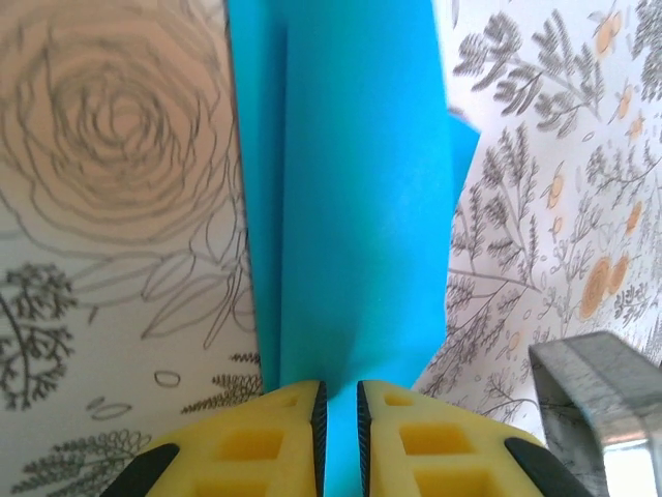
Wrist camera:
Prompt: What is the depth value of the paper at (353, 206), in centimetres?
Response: approximately 8.9 centimetres

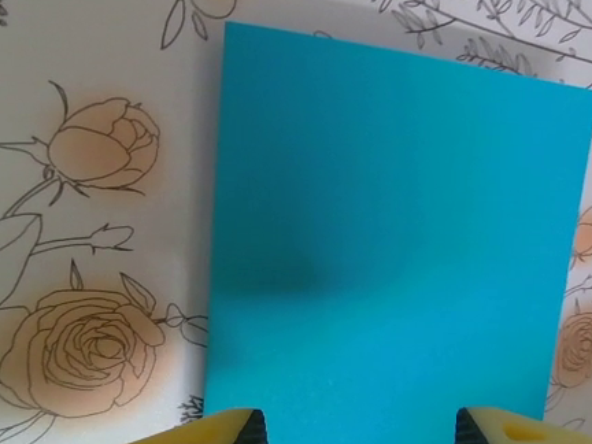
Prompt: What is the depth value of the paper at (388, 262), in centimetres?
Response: approximately 11.9 centimetres

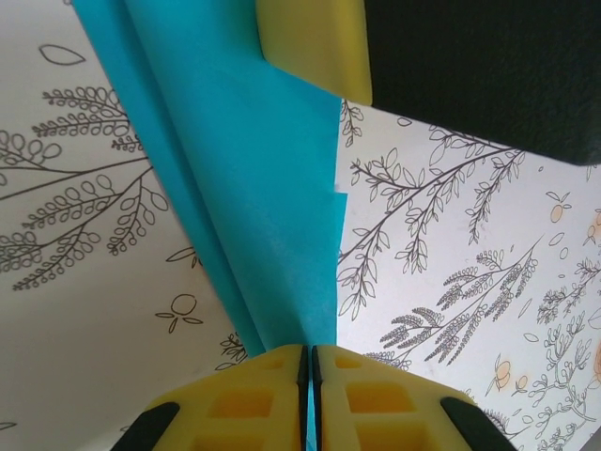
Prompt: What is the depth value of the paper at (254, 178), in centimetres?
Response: approximately 9.0 centimetres

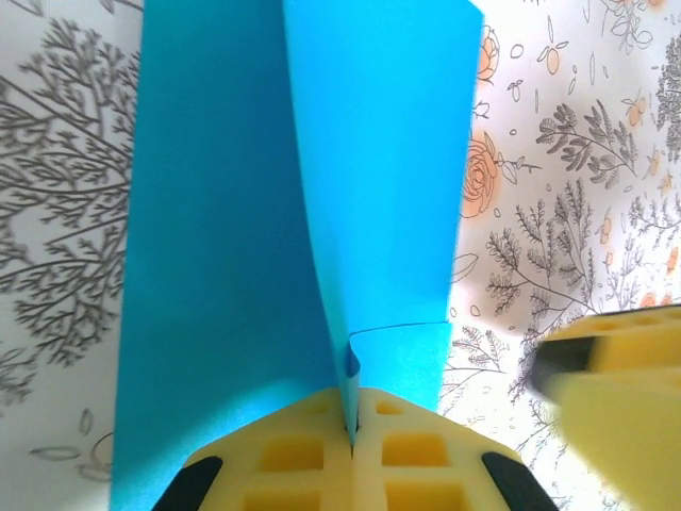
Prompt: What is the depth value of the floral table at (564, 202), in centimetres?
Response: approximately 18.3 centimetres

